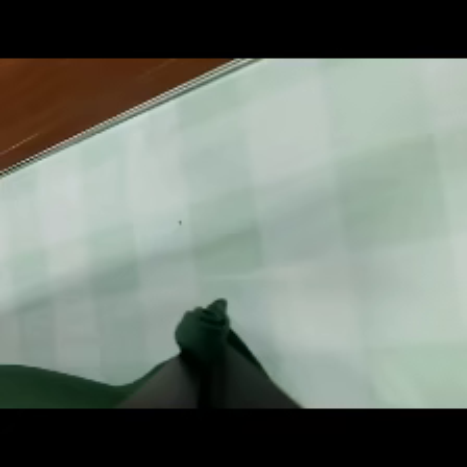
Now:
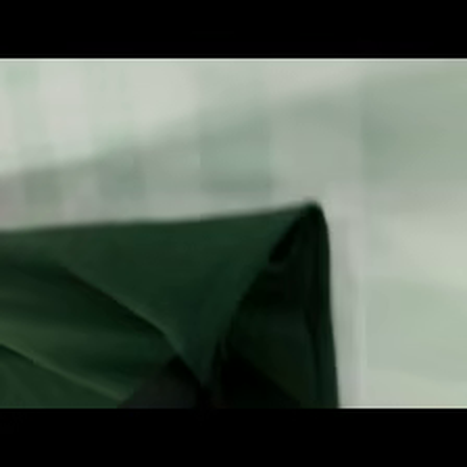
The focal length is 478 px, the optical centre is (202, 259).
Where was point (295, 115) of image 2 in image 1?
[324, 356]
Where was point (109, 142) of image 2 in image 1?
[133, 359]
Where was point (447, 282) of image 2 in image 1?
out of view
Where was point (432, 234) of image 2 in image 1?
out of view
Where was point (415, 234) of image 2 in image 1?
out of view
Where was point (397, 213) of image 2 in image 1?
out of view
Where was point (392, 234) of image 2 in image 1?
out of view
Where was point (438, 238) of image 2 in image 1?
out of view
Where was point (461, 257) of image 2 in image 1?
out of view
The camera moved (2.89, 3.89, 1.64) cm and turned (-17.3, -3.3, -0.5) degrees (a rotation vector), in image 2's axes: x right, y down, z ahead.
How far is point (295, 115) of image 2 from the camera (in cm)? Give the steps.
In image 1: (324, 356)
Lens distortion: small
Without the rotation = (324, 356) rotated by (17.3, 3.3, 0.5) degrees = (352, 212)
Disparity in y = 212 - 115 = 97 px
Pixels from centre = 212 - 259 = -47 px
Depth = (focal length * move down - pixels from centre * move ahead) / disparity = (478 * 3.89 - (-47) * 1.64) / 97 = (1859.42 - (-77.08)) / 97 = 1936.5 / 97 = 20.0 cm
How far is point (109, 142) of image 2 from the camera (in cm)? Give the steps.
In image 1: (133, 359)
Lens distortion: small
Without the rotation = (133, 359) rotated by (17.3, 3.3, 0.5) degrees = (162, 212)
Disparity in y = 212 - 142 = 70 px
Pixels from centre = 212 - 259 = -47 px
Depth = (focal length * move down - pixels from centre * move ahead) / disparity = (478 * 3.89 - (-47) * 1.64) / 70 = (1859.42 - (-77.08)) / 70 = 1936.5 / 70 = 27.7 cm
